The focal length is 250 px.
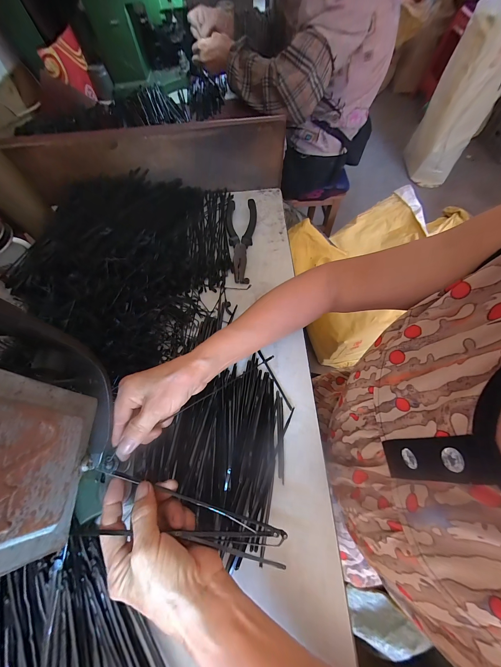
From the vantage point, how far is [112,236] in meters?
0.370

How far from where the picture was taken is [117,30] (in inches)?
23.82

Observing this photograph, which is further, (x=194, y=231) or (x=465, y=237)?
(x=194, y=231)

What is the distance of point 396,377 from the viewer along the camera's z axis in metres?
0.230

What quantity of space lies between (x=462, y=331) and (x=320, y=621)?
0.964ft

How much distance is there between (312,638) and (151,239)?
0.492 meters

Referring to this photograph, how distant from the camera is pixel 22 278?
376 mm

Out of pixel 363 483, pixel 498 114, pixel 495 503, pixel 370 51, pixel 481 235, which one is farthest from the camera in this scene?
pixel 498 114

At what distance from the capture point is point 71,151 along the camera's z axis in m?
0.428

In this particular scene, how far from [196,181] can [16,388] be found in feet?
1.627

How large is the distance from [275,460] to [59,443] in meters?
0.224

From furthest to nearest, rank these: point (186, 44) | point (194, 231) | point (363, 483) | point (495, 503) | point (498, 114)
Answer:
point (498, 114)
point (186, 44)
point (194, 231)
point (363, 483)
point (495, 503)

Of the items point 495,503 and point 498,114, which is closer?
point 495,503

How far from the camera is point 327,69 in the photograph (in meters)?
0.550

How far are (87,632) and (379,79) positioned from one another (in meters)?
1.161

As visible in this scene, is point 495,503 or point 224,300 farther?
point 224,300

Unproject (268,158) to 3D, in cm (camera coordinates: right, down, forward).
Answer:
(3.4, -32.8, 45.9)

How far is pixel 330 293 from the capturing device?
0.967 ft

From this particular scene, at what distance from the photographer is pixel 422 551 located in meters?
0.179

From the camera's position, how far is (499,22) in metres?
0.995

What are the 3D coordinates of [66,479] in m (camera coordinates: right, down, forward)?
(-0.112, 0.088, 0.149)

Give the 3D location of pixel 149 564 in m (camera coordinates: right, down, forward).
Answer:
(-0.073, 0.168, 0.179)

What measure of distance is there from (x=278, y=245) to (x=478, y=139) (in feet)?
7.154
